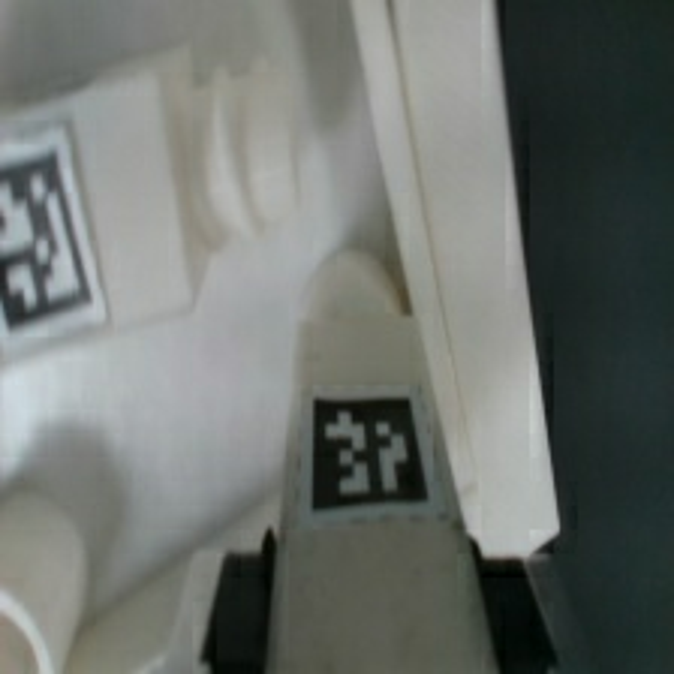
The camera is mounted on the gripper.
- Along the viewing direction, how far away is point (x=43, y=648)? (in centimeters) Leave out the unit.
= 13.4
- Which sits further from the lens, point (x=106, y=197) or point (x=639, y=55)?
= point (x=639, y=55)
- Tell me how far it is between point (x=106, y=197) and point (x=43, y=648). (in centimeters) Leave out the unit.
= 8.1
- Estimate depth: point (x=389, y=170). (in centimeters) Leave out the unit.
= 11.2
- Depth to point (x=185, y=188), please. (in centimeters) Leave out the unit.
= 10.7
